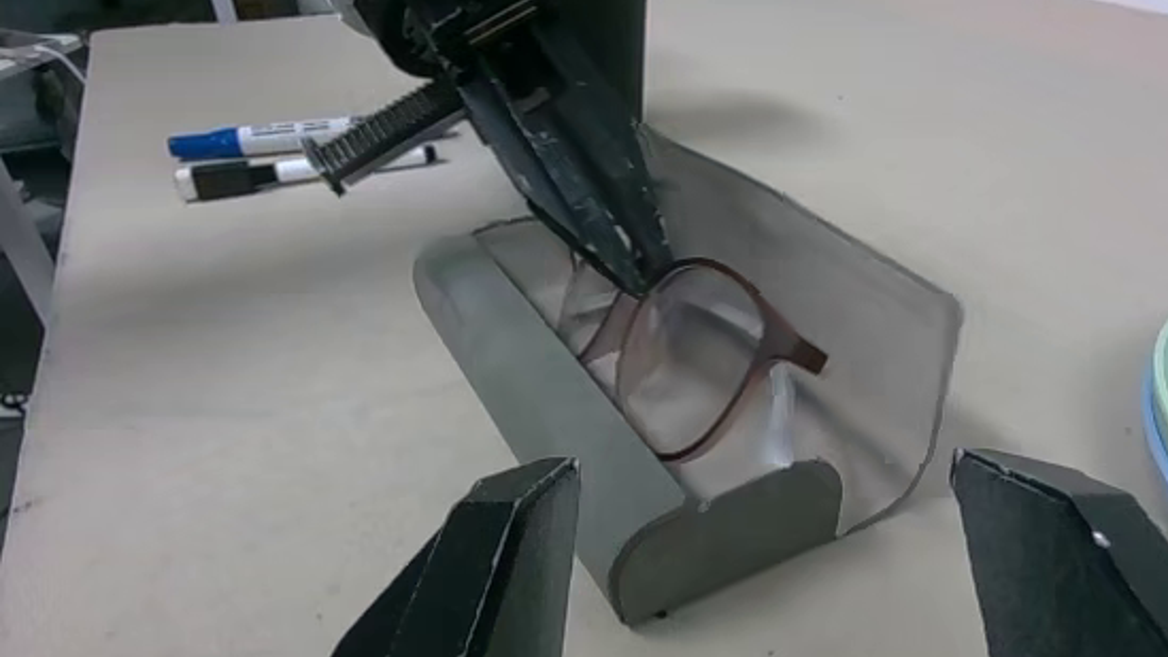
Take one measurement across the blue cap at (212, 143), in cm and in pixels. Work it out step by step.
Real size ≈ 2.8 cm
Edges: (169, 149), (238, 141)
Size in the image = √((238 − 169)² + (149 − 141)²) = 69 px
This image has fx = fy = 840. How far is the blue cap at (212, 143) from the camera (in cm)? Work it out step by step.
Depth = focal length × real size / size in the image = 840 × 2.8 / 69 = 34.1 cm
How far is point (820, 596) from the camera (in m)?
0.181
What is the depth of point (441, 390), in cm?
24.4
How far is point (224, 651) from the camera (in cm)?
17.1
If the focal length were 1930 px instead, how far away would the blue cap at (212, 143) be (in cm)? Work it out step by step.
Depth = focal length × real size / size in the image = 1930 × 2.8 / 69 = 78.3 cm
